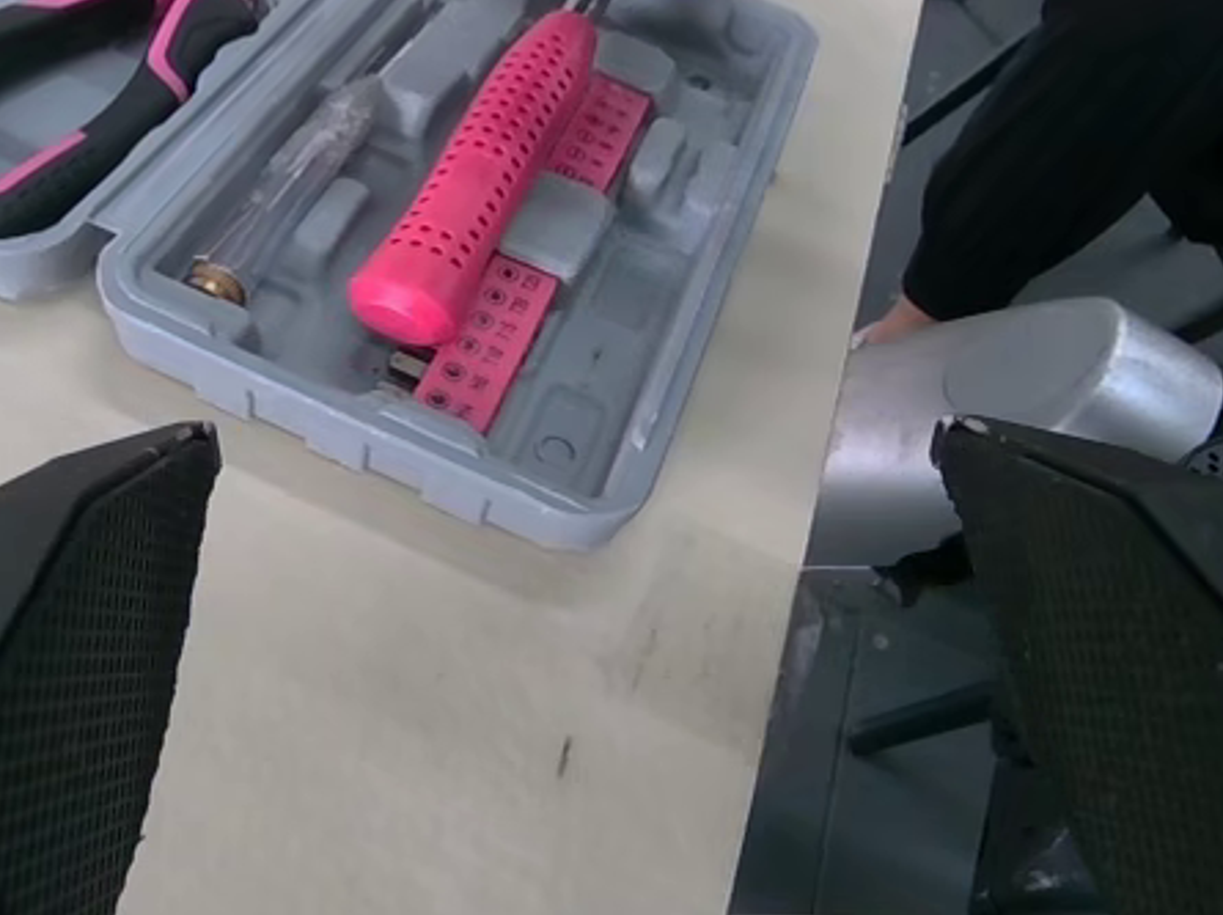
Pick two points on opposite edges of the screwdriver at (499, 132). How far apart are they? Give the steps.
True span ≈ 2.1 cm
Opposite edges: (468, 111), (543, 161)
Span in the image = √((543 - 468)² + (161 - 111)²) = 90 px
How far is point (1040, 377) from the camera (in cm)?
36.5
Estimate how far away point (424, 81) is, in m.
0.274
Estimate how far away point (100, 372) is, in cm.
21.9
